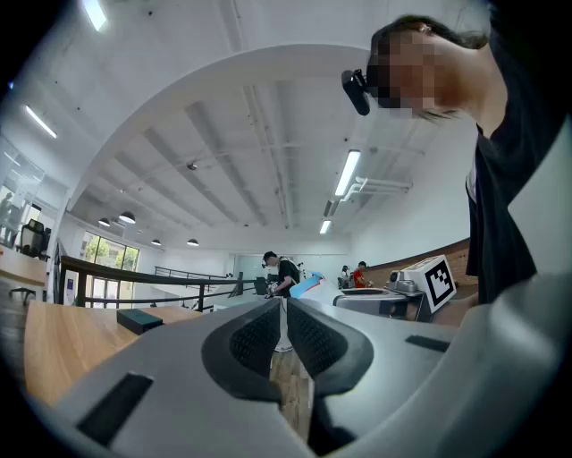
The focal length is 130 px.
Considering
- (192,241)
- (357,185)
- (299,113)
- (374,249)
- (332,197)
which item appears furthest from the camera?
(192,241)

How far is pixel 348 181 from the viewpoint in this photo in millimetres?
2426

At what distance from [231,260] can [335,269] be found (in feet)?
15.766

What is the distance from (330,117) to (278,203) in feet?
9.664

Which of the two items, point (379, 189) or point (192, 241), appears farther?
point (192, 241)

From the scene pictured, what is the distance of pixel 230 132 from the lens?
7.352ft

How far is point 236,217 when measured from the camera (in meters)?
6.333

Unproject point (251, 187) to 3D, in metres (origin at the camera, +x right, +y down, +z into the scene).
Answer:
(-1.025, -1.284, 3.967)

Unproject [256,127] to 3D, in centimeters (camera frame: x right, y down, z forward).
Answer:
(-47.9, -173.6, 195.7)

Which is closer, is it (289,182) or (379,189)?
(379,189)

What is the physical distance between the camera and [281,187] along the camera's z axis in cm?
348.2

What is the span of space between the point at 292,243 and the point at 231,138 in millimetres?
4782

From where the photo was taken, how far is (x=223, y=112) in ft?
5.978

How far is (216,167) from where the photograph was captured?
126.73 inches

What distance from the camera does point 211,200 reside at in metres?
4.542

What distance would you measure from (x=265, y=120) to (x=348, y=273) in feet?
18.627

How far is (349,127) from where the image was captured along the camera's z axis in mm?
1917

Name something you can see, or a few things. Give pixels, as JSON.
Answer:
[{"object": "dark box", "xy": [139, 319]}]
